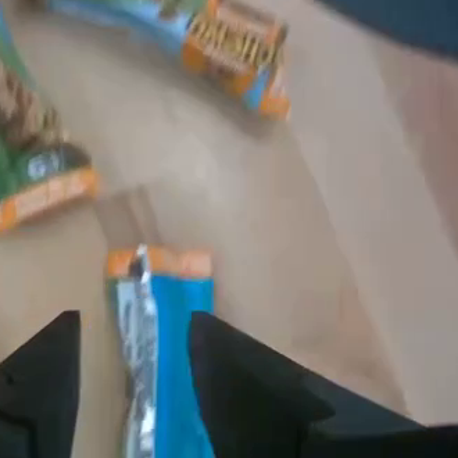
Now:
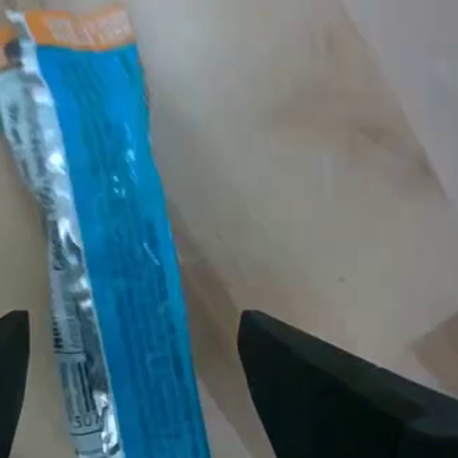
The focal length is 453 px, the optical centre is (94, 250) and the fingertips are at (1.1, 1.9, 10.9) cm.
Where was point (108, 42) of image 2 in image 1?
[195, 274]
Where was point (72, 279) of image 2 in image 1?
[144, 423]
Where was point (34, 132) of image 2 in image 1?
[139, 327]
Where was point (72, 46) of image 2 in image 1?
[171, 271]
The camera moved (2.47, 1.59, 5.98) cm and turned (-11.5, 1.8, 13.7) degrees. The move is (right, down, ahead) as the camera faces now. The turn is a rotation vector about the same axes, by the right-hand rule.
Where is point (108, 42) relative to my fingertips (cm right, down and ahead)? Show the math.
In image 1: (195, 274)
Lens distortion: small
Corrected for the turn = (195, 274) rotated by (11.5, -1.8, -13.7) degrees = (174, 160)
Parallax in y = 160 - 42 = 118 px
Pixels from centre = 160 - 250 = -90 px
Depth = (focal length * move down - pixels from centre * move ahead) / parallax = (453 * 1.59 - (-90) * 5.98) / 118 = (720.27 - (-538.2)) / 118 = 1258.47 / 118 = 10.7 cm
Right of the camera = (x - centre x) * depth / focal length = (108 - 94) * 10.7 / 453 = 0.3 cm
Down from the camera = (y - centre y) * depth / focal length = (42 - 250) * 10.7 / 453 = -4.9 cm
Offset = (right, down, depth) - fingertips = (0.3, -4.9, 10.7) - (1.1, 1.9, 10.9) = (-0.8, -6.8, -0.2) cm
Would the fingertips close on that exact spot? no
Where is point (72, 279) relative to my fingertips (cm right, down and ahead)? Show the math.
In image 1: (144, 423)
Lens distortion: small
Corrected for the turn = (144, 423) rotated by (11.5, -1.8, -13.7) degrees = (154, 311)
Parallax in x = 154 - 72 = 82 px
Pixels from centre = 154 - 94 = 60 px
Depth = (focal length * move right - pixels from centre * move ahead) / parallax = (453 * 2.47 - 60 * 5.98) / 82 = (1118.91 - 358.8) / 82 = 760.11 / 82 = 9.3 cm
Right of the camera = (x - centre x) * depth / focal length = (72 - 94) * 9.3 / 453 = -0.5 cm
Down from the camera = (y - centre y) * depth / focal length = (279 - 250) * 9.3 / 453 = 0.6 cm
Offset = (right, down, depth) - fingertips = (-0.5, 0.6, 9.3) - (1.1, 1.9, 10.9) = (-1.6, -1.3, -1.6) cm
Would the fingertips close on that exact spot? maybe
